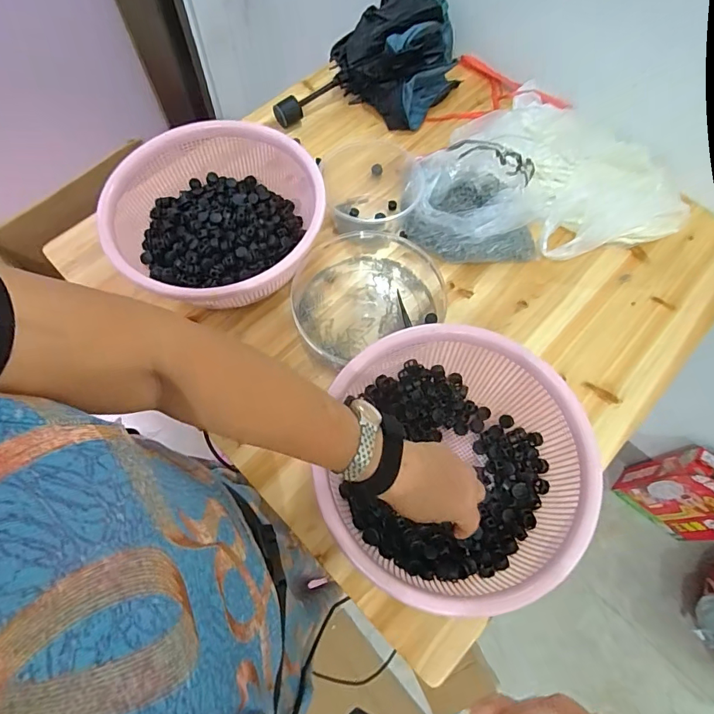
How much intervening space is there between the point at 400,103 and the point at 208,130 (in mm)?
331

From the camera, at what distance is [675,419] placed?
69.23 inches

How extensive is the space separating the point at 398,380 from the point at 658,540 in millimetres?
1120

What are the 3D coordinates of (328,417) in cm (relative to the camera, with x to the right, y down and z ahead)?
(-2.3, 4.8, 35.5)

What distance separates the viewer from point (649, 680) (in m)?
1.10

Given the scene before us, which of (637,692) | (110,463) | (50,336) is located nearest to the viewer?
(110,463)

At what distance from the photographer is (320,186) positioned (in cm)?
58.2

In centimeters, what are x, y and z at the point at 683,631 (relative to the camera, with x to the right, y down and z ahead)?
(81.2, 68.3, 112.1)

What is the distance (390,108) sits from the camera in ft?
2.55

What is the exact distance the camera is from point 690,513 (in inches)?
42.79

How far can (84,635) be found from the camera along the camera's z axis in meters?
0.17

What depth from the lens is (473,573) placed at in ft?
1.52

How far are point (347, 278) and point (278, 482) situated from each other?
29.6 centimetres

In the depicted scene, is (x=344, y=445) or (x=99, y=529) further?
(x=344, y=445)

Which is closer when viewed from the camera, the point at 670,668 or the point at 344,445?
the point at 344,445

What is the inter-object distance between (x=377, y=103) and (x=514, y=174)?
0.949 feet

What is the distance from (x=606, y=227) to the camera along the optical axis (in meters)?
0.61

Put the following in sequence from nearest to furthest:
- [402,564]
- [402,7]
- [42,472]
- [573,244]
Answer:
[42,472] → [402,564] → [573,244] → [402,7]

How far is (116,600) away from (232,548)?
137 mm

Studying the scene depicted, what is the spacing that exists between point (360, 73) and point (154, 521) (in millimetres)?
792

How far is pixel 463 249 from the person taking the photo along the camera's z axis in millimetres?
639

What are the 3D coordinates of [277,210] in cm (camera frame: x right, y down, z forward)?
(-11.6, -21.3, 65.7)

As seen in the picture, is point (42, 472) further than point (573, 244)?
No
